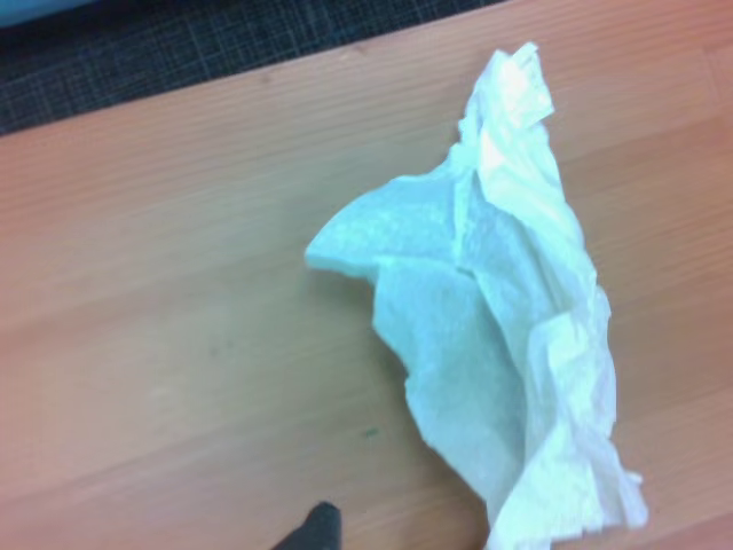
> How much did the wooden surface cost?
Can't tell from the photo.
> Need depth of the spot at <708, 329> from the camera.
25.8 cm
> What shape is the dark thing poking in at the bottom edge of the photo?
It looks like a small, rounded tip.
> From the camera's point of view, is the tissue at <504, 344> more than 60 cm away? (yes/no)
no
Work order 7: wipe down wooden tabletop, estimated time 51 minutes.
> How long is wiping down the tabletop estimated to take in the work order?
The work order estimates 51 minutes.
> What depth does the camera see the spot at <709, 397> at?
25.5 cm
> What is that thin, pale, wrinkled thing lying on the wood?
A crumpled tissue or paper towel.
> From the viewpoint of this shot, is the spot at <373, 418> under 15 cm away? (yes/no)
no
